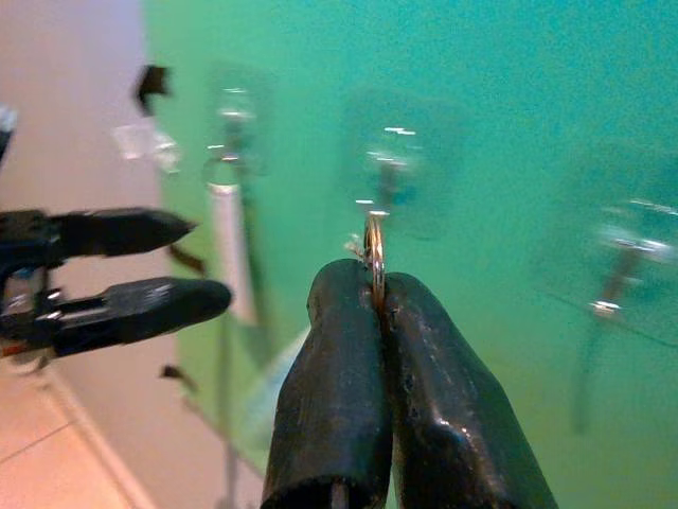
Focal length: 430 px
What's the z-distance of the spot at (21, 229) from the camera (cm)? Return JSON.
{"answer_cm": 20.4}
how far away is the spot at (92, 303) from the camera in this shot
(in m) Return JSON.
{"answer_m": 0.182}
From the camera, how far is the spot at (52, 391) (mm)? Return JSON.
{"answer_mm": 802}
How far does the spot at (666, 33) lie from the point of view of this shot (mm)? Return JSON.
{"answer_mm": 115}
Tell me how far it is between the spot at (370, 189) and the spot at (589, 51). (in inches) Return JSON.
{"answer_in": 3.7}
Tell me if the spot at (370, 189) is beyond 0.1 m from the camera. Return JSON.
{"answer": true}
